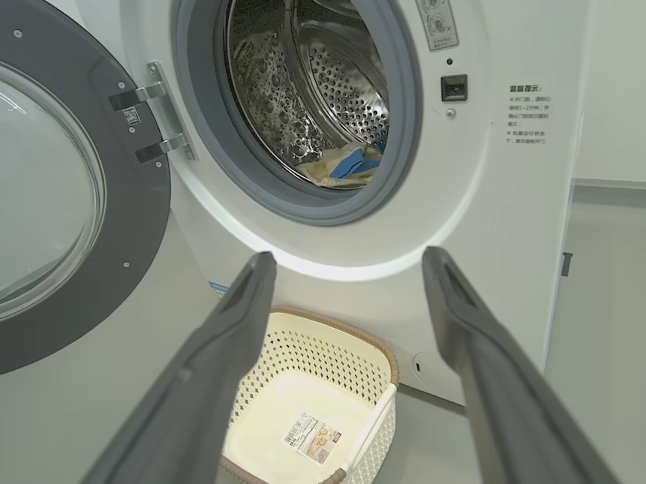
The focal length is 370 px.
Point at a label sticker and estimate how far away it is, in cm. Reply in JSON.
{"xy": [312, 437], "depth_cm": 54.5}
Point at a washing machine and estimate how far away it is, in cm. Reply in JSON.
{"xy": [306, 94], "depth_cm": 73.1}
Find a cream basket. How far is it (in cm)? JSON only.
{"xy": [323, 376], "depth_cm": 61.5}
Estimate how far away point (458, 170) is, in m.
0.351
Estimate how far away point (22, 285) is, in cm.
42.0
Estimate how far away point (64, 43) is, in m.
0.401
